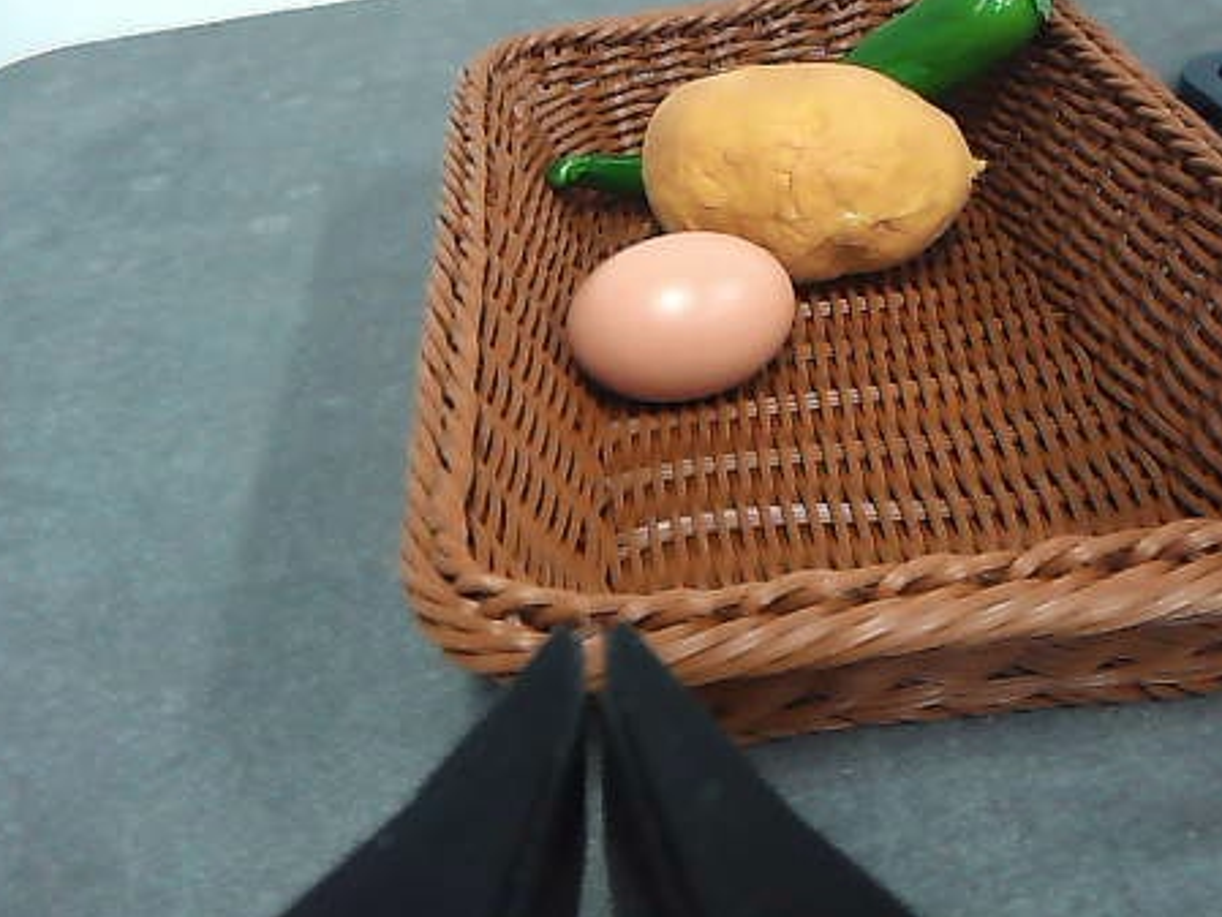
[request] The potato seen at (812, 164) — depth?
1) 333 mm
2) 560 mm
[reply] 1
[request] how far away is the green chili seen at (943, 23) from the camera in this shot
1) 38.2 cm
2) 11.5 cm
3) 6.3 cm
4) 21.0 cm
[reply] 1
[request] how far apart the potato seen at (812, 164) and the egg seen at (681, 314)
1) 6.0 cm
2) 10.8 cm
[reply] 1
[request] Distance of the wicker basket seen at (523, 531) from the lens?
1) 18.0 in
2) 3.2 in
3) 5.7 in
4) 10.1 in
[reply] 4
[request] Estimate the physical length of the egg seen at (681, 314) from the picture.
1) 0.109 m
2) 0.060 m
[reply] 2
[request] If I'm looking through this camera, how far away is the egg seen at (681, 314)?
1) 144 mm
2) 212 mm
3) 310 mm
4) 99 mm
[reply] 3
